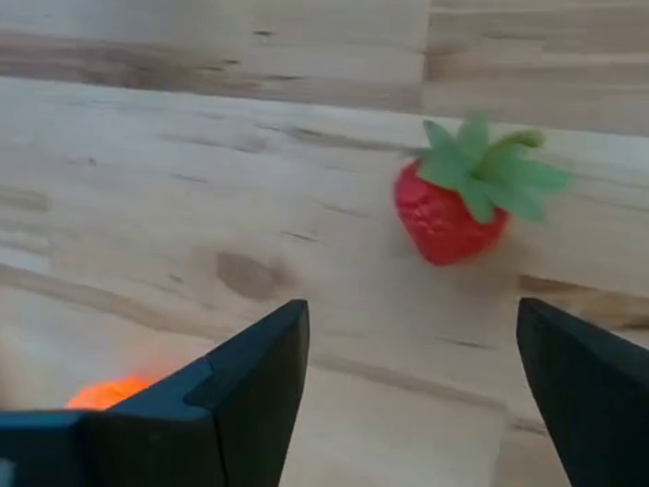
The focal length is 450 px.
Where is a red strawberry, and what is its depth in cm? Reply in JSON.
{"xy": [457, 211], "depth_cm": 12.5}
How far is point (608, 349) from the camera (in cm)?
7.6
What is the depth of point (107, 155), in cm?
18.4
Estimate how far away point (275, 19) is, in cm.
14.5
